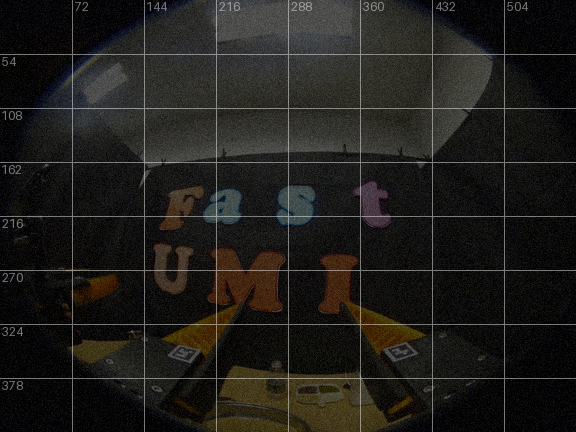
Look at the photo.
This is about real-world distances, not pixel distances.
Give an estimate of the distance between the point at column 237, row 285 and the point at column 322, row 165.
29.3 in
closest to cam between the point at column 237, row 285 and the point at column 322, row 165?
the point at column 237, row 285
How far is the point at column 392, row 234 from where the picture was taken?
30.4 in
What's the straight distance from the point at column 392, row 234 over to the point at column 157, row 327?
46.0 in
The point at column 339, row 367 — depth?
21.5 in
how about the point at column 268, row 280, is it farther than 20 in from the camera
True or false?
true
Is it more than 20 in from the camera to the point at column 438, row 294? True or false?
true
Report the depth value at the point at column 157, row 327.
24.0 in
